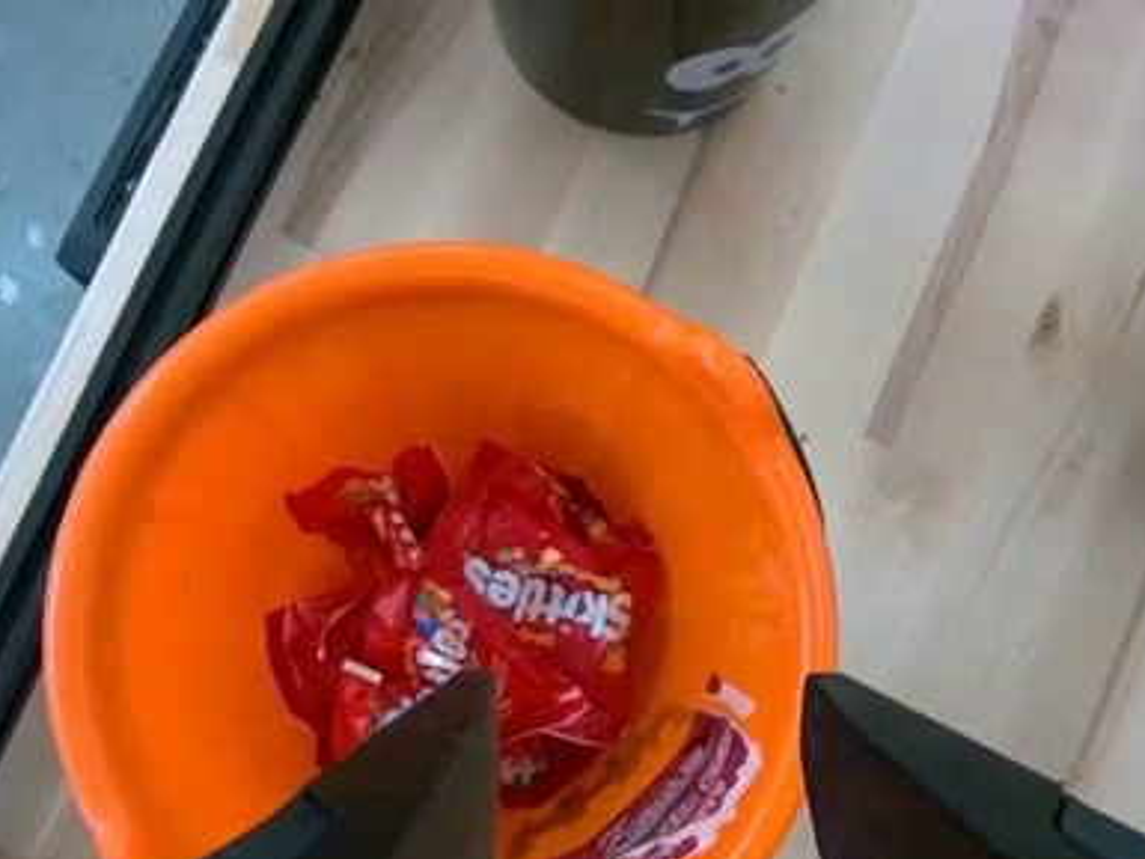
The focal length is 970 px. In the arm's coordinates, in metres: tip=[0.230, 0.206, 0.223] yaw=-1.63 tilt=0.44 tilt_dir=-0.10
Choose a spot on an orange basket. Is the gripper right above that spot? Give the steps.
Orange basket: at (173, 506)
Where the gripper would land: (598, 664)
Offset right in the image ≈ -0.099 m
Offset up in the image ≈ 0.038 m
Image right, in the arm's axes = (cos(yaw), sin(yaw)) = (cos(-1.63), sin(-1.63)) = (-0.059, -0.998)
Image up, in the arm's axes = (-sin(yaw), cos(yaw)) = (0.998, -0.059)
Move = offset right × image right + offset up × image up = -0.099 × (-0.059, -0.998) + 0.038 × (0.998, -0.059) = (0.044, 0.097) m
New position = tip + move = (0.230, 0.206) + (0.044, 0.097) = (0.274, 0.303) m
Distance to move = √(0.044² + 0.097²) = 0.107 m
Lined up (within 0.02 m)? 0.107 ≥ 0.02, so no
